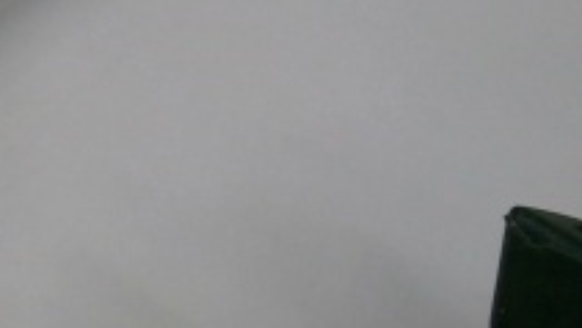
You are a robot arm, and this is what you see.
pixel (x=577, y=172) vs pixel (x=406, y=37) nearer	Pixel (x=577, y=172)
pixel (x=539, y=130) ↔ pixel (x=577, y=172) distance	19 millimetres
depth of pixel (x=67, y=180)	202 millimetres
